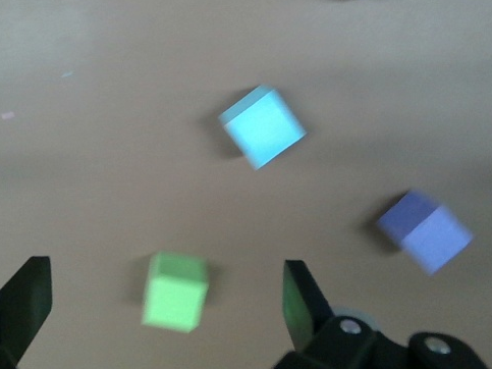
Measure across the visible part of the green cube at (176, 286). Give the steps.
Actual size ≈ 8.8 cm
Edge pixels: (169, 328), (182, 254)
Apparent size = sqrt((182 - 169)^2 + (328 - 254)^2) = 75 px
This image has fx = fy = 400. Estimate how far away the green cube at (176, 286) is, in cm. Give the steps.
Distance from the camera = focal length * actual size / apparent size = 400 * 8.8 / 75 = 46.9 cm
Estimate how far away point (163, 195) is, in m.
0.49
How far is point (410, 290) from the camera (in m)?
0.52
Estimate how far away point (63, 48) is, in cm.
45.1
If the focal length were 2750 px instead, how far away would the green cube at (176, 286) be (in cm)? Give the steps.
Distance from the camera = focal length * actual size / apparent size = 2750 * 8.8 / 75 = 322.7 cm
